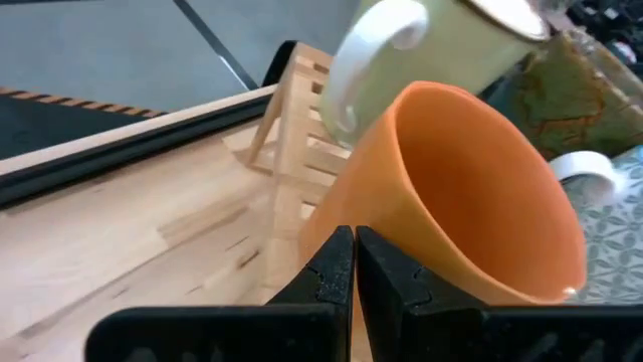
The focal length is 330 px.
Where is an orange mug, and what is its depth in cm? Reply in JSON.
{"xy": [447, 182], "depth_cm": 15.4}
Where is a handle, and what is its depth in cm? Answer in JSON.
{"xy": [584, 162], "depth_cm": 18.1}
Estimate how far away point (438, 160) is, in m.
0.15
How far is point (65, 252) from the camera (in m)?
0.27
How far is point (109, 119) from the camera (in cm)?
110.7
